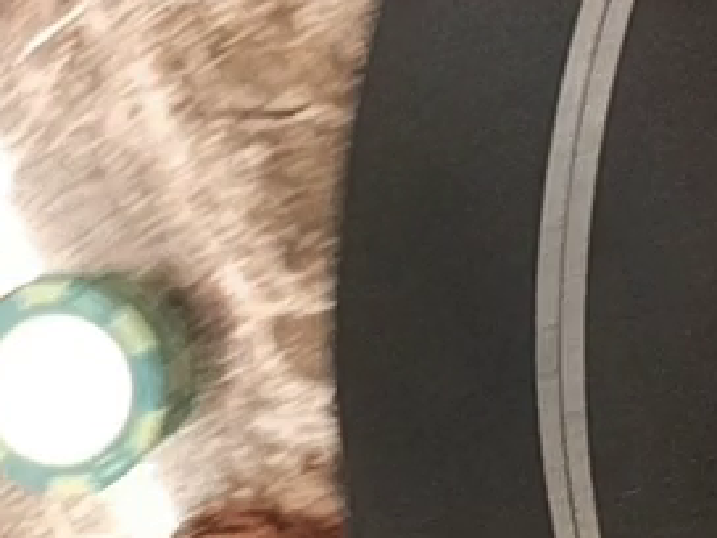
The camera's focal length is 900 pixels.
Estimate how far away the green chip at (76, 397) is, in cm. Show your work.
True size ≈ 3.8 cm
Endpoints: (76, 278), (76, 486)
Apparent size = 486 - 278 = 208 px
Distance = focal length · true size / apparent size = 900 · 3.8 / 208 = 16.4 cm
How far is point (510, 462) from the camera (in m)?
0.180
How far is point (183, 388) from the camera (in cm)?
17.4
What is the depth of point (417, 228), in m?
0.183
